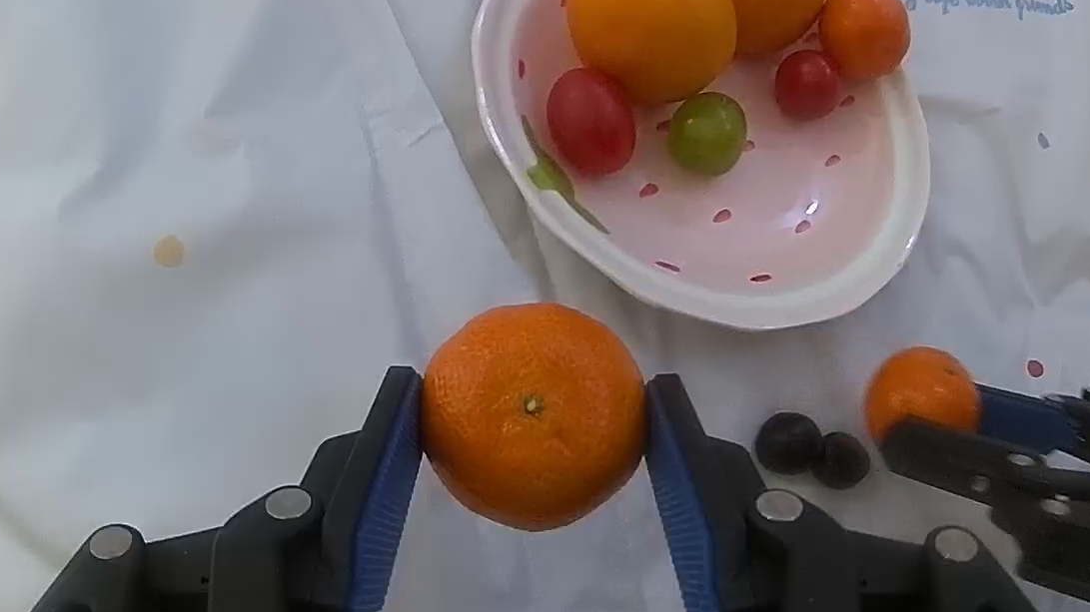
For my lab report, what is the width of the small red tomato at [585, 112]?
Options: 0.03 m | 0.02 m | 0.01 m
0.03 m

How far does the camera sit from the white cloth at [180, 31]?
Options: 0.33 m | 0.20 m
0.20 m

